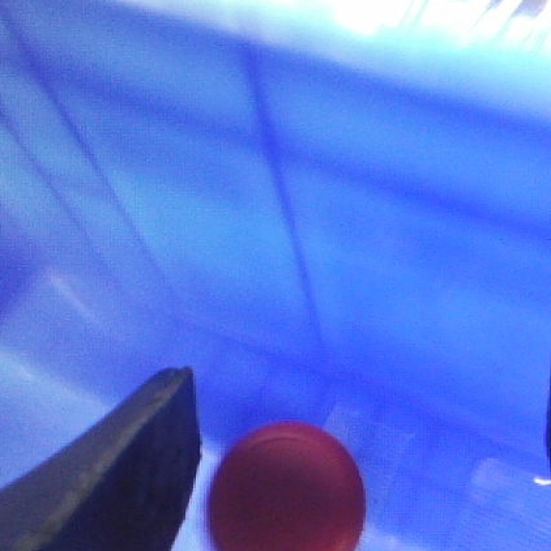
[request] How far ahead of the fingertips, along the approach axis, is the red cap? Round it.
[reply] about 0.03m
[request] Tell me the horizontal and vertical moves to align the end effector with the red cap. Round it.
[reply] left 0.02m / down 0.04m
